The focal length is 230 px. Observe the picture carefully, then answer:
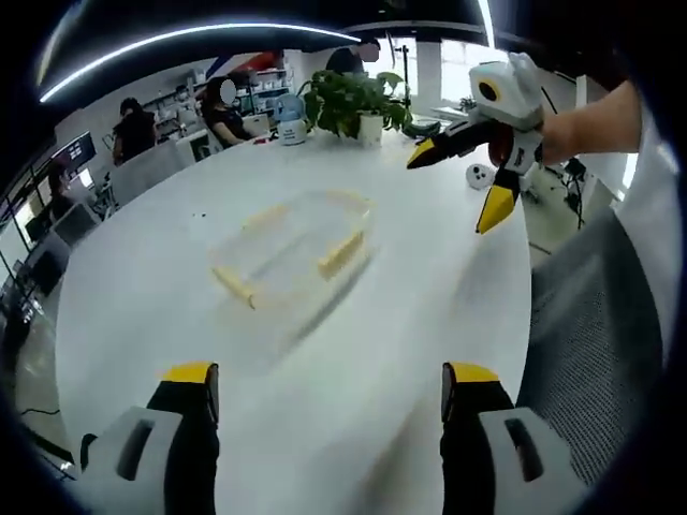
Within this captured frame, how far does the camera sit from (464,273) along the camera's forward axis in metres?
0.27

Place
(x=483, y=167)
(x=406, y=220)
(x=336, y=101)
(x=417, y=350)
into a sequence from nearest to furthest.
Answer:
(x=417, y=350), (x=406, y=220), (x=483, y=167), (x=336, y=101)

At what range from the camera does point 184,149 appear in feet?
6.90

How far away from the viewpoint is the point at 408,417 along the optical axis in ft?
0.50

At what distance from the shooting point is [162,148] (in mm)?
891

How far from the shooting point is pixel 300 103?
2.298ft

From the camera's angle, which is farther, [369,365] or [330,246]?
[330,246]

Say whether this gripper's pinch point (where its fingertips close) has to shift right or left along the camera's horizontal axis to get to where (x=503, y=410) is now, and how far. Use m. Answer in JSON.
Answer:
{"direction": "right", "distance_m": 0.060}

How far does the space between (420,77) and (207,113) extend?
16.211 ft

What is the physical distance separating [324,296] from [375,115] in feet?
2.12

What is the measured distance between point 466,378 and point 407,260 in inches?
8.57

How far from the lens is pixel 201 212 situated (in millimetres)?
430

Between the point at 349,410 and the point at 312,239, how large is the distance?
0.23 metres

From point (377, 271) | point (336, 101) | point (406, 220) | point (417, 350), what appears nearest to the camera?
point (417, 350)

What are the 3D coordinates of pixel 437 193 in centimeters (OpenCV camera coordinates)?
(20.5, -14.0, 43.2)

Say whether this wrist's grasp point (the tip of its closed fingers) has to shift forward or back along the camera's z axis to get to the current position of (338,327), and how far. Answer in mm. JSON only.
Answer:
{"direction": "forward", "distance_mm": 99}

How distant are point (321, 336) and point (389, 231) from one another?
0.634 feet

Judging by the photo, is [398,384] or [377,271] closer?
[398,384]

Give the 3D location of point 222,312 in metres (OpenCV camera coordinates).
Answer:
(-0.139, 0.062, 0.240)

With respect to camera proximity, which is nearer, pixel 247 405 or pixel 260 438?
pixel 260 438

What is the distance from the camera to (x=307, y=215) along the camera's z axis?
1.251 ft

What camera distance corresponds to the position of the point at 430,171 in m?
0.53

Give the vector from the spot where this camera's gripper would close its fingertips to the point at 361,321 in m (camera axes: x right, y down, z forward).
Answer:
(0.025, 0.012, 0.103)

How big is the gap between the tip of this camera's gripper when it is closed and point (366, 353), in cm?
8.9

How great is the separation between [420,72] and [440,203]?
5653mm

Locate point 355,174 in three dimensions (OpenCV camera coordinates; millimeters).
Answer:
(38, -203, 508)

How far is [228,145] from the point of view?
1.41 m
